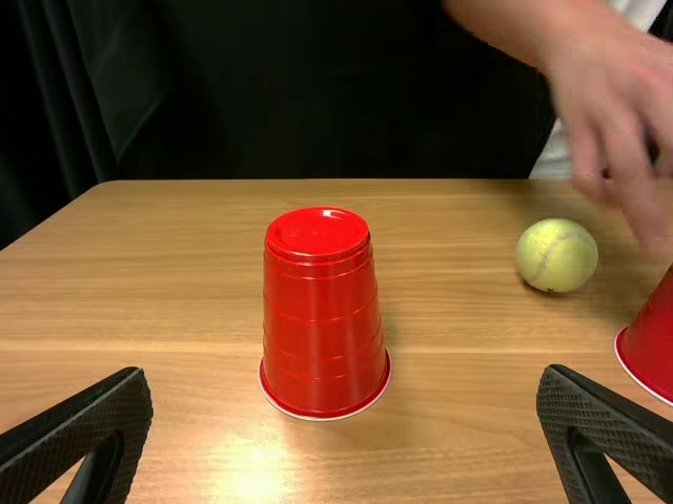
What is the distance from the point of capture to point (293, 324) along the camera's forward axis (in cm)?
23.5

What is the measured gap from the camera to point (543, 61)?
0.33 meters

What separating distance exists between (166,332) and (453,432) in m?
0.23

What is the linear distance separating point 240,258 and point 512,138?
0.46m

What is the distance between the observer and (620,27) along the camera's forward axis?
285mm

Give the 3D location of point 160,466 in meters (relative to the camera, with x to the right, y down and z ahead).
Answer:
(-0.104, 0.126, 0.236)

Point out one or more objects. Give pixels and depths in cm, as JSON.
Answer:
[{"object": "tennis ball", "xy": [555, 254], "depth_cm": 34.4}]

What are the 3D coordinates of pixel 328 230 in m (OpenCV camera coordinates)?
(-0.007, -0.011, 0.241)

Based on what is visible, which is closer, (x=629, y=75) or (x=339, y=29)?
(x=629, y=75)

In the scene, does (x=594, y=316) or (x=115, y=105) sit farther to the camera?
(x=115, y=105)

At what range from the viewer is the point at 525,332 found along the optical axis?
1.073ft

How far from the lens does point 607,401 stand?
0.07 m

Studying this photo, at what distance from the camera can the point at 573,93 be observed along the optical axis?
28.8 cm

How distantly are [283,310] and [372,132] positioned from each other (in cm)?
47.4

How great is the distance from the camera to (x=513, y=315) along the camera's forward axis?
1.132ft

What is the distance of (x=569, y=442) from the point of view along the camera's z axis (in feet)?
0.23

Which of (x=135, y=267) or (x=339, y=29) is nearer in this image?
(x=135, y=267)

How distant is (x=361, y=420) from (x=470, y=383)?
3.23 inches
